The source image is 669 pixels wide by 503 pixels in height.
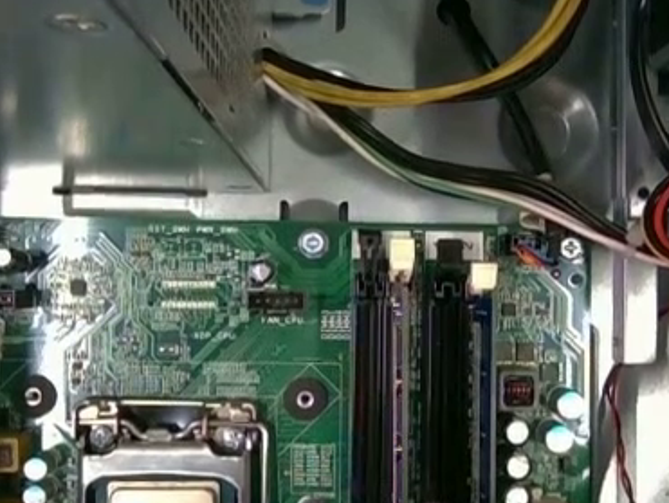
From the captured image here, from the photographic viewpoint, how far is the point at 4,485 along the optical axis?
0.197 metres

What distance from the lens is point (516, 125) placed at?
212mm

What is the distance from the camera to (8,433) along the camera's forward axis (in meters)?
0.195

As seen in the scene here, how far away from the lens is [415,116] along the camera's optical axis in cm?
21.3

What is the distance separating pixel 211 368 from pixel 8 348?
57 millimetres

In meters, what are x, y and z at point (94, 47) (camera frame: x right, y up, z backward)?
(-0.027, 0.023, -0.081)

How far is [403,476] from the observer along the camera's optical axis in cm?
19.3

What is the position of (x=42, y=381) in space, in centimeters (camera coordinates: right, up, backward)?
(-8.1, -3.6, -20.0)

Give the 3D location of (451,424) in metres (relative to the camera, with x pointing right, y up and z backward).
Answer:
(0.031, -0.046, -0.190)

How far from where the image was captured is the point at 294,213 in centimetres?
21.1

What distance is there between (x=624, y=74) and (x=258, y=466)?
155mm

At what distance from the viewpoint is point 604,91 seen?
213 mm

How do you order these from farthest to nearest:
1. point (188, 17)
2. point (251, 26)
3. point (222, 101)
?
point (251, 26), point (222, 101), point (188, 17)

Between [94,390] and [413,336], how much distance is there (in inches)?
3.54

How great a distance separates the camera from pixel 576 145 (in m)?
0.212

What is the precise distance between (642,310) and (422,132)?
83 mm

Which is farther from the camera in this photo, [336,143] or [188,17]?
[336,143]

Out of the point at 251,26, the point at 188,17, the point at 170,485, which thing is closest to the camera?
the point at 188,17

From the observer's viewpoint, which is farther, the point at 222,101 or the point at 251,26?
the point at 251,26

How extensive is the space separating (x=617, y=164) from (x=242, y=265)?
114 millimetres

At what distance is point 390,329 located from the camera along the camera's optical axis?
0.641 feet

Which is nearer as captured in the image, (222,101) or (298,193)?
(222,101)
